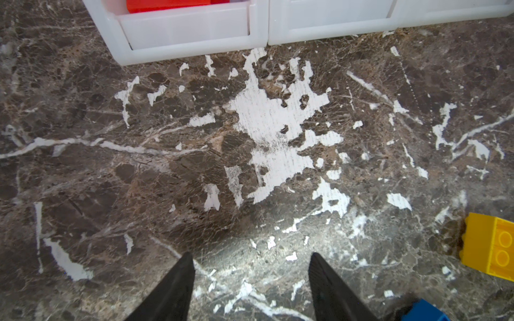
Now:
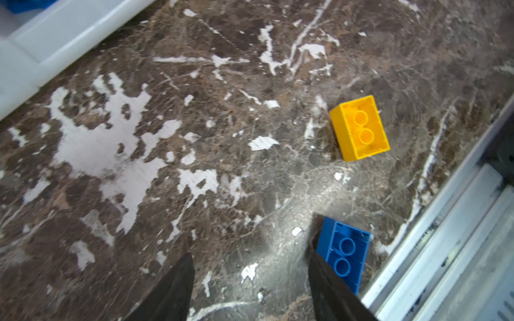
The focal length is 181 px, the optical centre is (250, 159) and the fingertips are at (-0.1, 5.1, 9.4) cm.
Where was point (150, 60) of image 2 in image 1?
[344, 70]
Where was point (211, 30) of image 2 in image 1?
[404, 77]
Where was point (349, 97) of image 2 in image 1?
[488, 209]
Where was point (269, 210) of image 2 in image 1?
[375, 261]
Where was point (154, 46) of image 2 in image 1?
[352, 61]
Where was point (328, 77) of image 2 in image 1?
[480, 181]
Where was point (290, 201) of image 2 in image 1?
[396, 265]
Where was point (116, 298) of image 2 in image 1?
[220, 252]
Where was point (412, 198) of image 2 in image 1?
out of view
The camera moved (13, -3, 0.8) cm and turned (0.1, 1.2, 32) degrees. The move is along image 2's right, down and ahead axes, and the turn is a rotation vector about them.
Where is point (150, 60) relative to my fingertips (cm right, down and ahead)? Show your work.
Match in image 1: (344, 70)
Lens distortion: small
Without the rotation = (344, 70) rotated by (-0.1, -1.2, -32) degrees = (279, 36)
Shift in x = 279 − 150 = 129 px
Pixels from centre = 279 − 250 = 29 px
Depth = (focal length × move right − pixels from centre × move ahead) / shift = (181 × 13 − 29 × 0.8) / 129 = (2353 − 23.2) / 129 = 2329.8 / 129 = 18.1 cm
Right of the camera ≈ -10.0 cm
Down from the camera ≈ -9.4 cm
From the fingertips = (right, down, depth) − fingertips = (-10.0, -9.4, 18.1) − (-0.1, 5.1, 9.4) = (-9.9, -14.5, 8.7) cm
Between the fingers? no
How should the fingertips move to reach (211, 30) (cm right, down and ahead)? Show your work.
Match in image 1: (404, 77)
Lens distortion: small
Without the rotation = (404, 77) rotated by (-0.1, -1.2, -32) degrees = (332, 11)
Shift in x = 332 − 211 = 121 px
Pixels from centre = 332 − 250 = 82 px
Depth = (focal length × move right − pixels from centre × move ahead) / shift = (181 × 13 − 82 × 0.8) / 121 = (2353 − 65.6) / 121 = 2287.4 / 121 = 18.9 cm
Right of the camera ≈ -4.1 cm
Down from the camera ≈ -12.7 cm
From the fingertips = (right, down, depth) − fingertips = (-4.1, -12.7, 18.9) − (-0.1, 5.1, 9.4) = (-4.0, -17.8, 9.5) cm
Between the fingers? no
